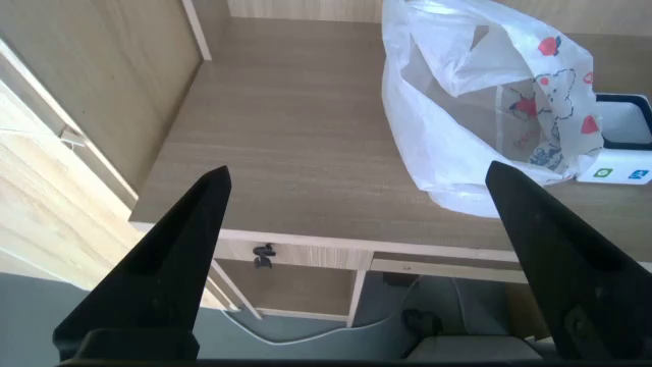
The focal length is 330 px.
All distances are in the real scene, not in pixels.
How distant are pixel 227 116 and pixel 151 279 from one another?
475mm

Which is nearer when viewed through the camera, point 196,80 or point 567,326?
point 567,326

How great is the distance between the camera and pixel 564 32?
65.4cm

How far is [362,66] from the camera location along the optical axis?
59.1 cm

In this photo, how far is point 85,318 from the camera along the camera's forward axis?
0.222 feet

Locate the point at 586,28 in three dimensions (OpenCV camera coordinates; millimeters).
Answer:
(500, -314, 645)

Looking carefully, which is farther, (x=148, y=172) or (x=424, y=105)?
(x=148, y=172)

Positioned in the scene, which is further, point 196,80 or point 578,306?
point 196,80

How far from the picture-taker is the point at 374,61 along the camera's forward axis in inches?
23.59

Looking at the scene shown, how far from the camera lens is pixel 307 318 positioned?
1.031m

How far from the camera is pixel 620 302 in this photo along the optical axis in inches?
2.82

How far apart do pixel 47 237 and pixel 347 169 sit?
1.979ft

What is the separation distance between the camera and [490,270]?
0.503m

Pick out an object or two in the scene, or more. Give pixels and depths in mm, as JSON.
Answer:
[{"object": "bag", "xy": [479, 103], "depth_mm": 525}]

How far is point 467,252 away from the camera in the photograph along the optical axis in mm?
409

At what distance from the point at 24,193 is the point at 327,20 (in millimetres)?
583

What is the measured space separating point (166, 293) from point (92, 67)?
15.74 inches

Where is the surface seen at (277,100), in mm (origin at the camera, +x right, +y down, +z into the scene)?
(-78, -145, 541)
